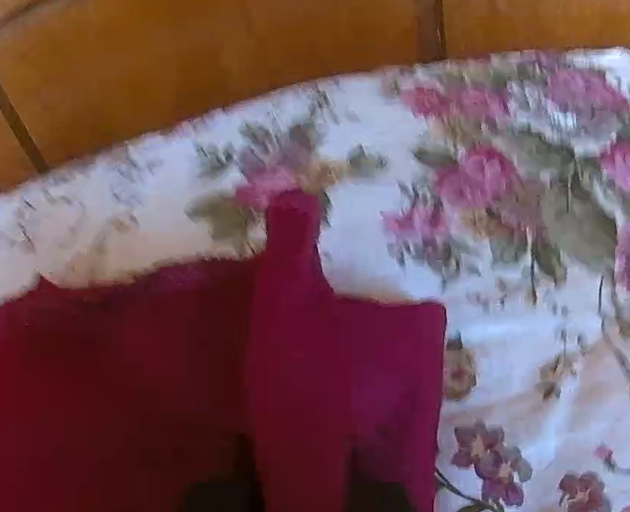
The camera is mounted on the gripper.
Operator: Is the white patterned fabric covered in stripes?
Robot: No, it has a floral print.
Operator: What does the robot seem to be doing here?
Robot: It seems to be handling a piece of cloth, maybe folding or spreading it.
Operator: The spot @ [628, 323]: less than 10 centimeters from camera? (yes/no)
Robot: No.
Operator: Looking from the camera, how much further away is the spot at pixel [39, 210] than the spot at pixel [241, 498]? Report lengths in centimetres. No need to be exact. Just the number.
Robot: 20
Operator: Taking 50 centimeters as the threshold, is the spot at pixel [412, 84] beyond it from the camera? (yes/no)
Robot: No.
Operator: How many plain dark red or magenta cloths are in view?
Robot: Just one that I can see.
